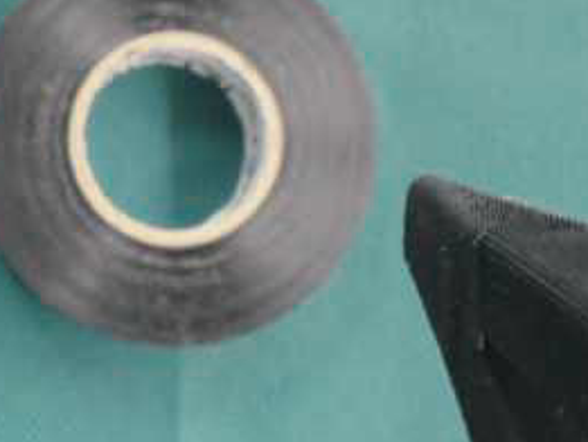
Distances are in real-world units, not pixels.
**Question:** what is distance between the spot at (557, 12) and the spot at (260, 57)
**Answer:** Around 66 millimetres

**Question:** How far is the spot at (384, 323) from the spot at (528, 341)?
**Answer:** Around 140 millimetres

**Question:** Tell me which of the spot at (361, 276) and the spot at (528, 341) is more distant from the lens.
**Answer:** The spot at (361, 276)

**Question:** distance camera the spot at (64, 7)
**Answer:** Around 243 millimetres

**Question:** I'd like the distance from the camera to the spot at (564, 429).
**Answer:** Around 140 millimetres

**Question:** Quick one: depth of the spot at (260, 57)?
**Answer:** Around 250 millimetres

**Question:** How far apart are the spot at (64, 7) and the spot at (564, 429) in real space, point to point?
**Answer:** Around 134 millimetres

